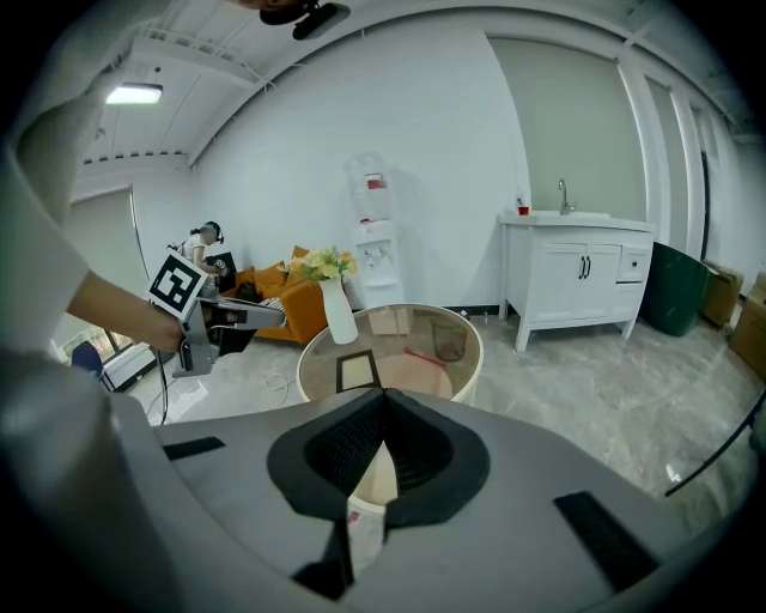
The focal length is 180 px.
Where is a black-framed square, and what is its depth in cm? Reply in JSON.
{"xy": [356, 374], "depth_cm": 47.7}
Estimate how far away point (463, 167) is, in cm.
103.8
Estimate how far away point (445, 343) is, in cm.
54.3
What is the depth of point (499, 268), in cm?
123.8
